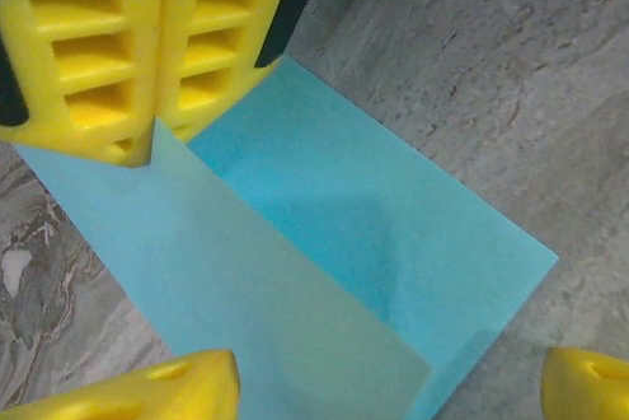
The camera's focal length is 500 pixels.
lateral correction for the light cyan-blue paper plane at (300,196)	left
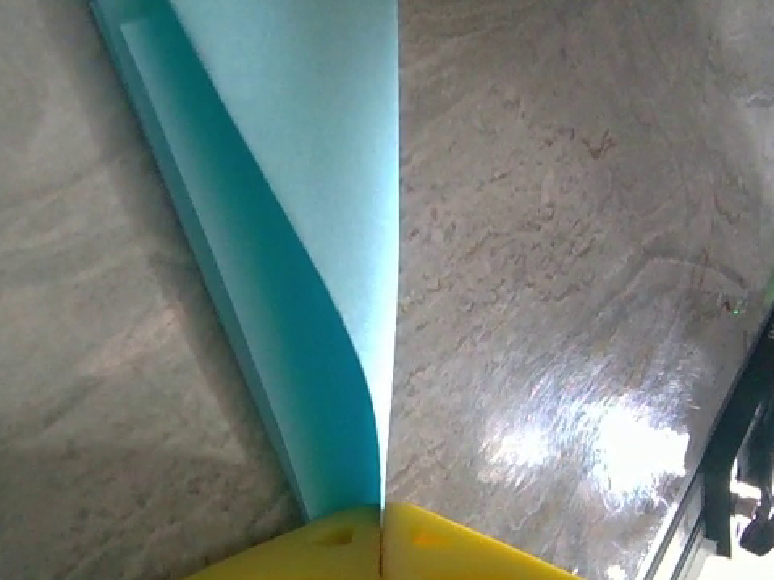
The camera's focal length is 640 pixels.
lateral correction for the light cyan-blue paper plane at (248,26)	left
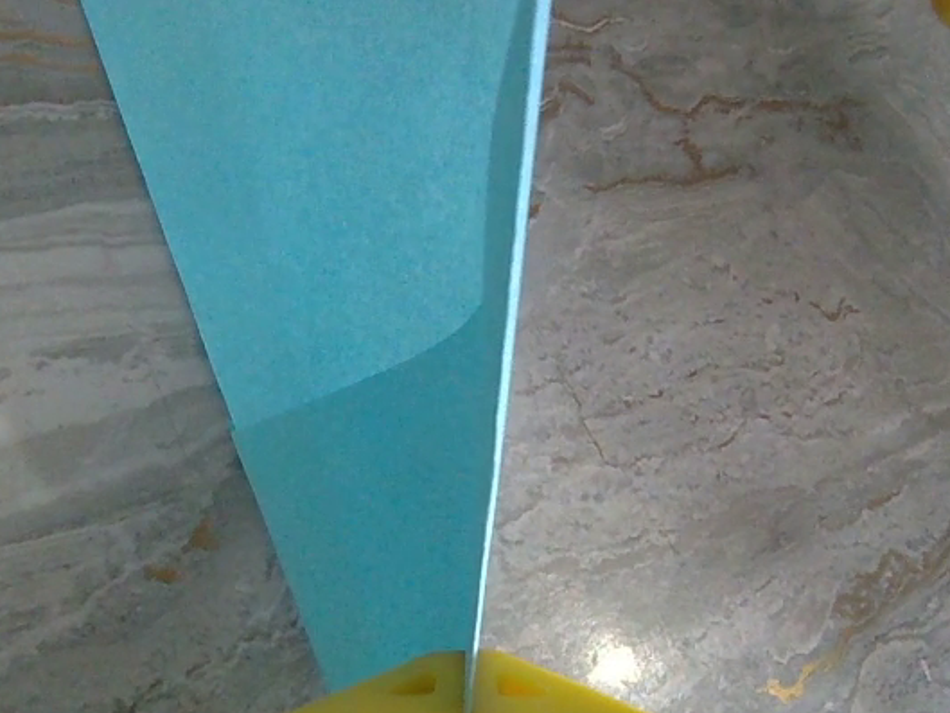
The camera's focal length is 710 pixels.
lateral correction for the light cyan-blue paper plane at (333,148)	left
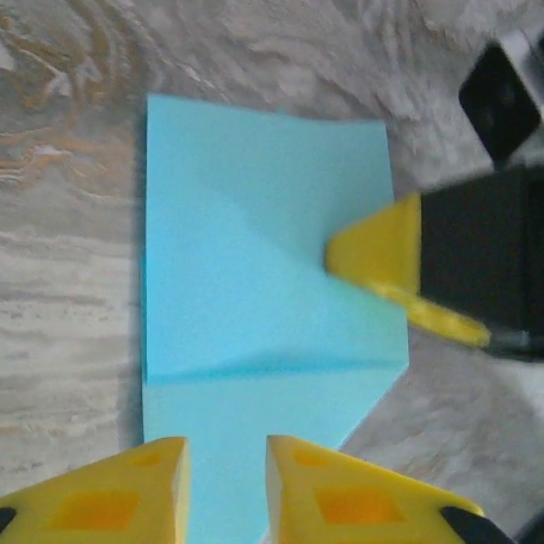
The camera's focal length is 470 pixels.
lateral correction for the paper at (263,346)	right
